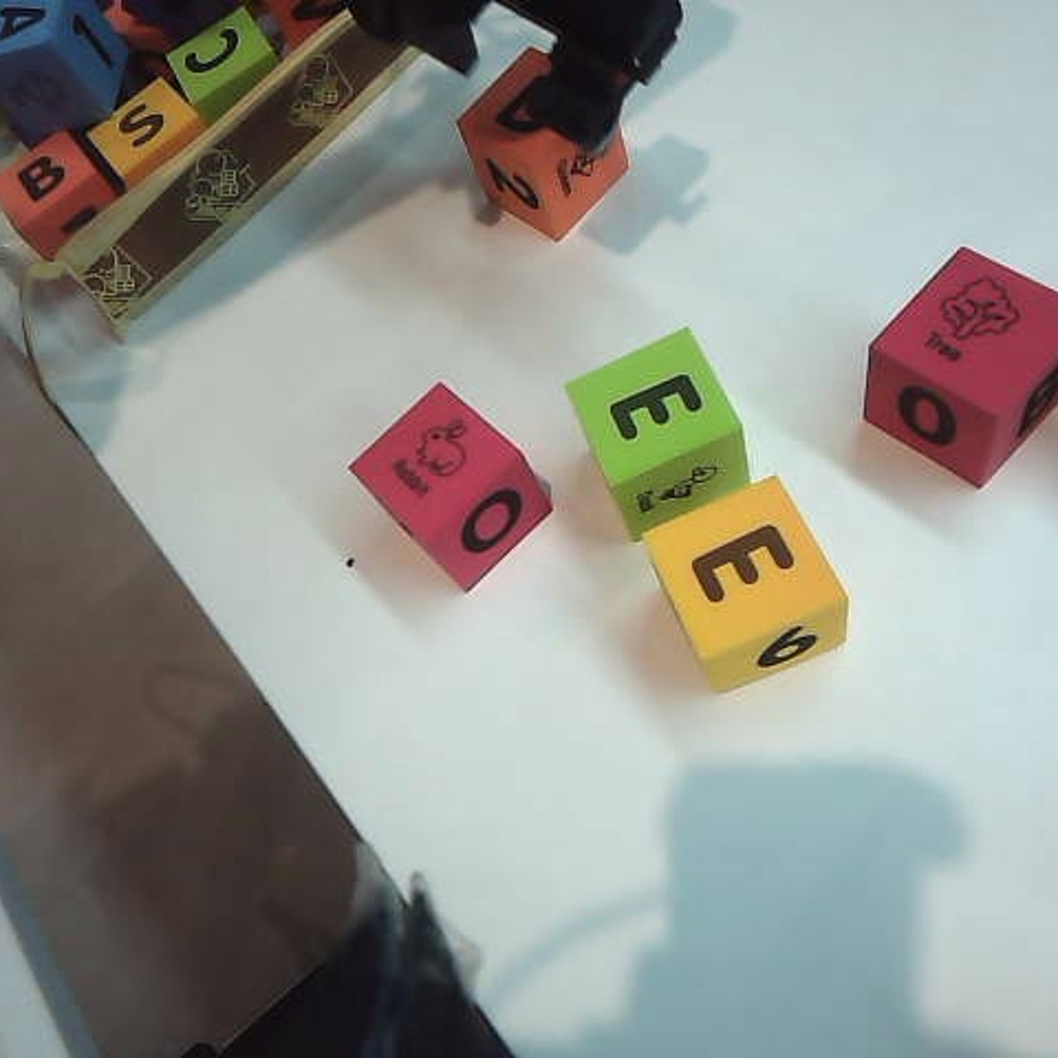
Operator: A sideways reach starts at the red block @ (x=973, y=362) and ends at the orange block @ (x=536, y=175). Which image direction is that, left or right?
Robot: left
Operator: Once the picture is given a quarter turn to the right, is the red block @ (x=973, y=362) positioned higher or lower than the orange block @ (x=536, y=175)?
Robot: lower
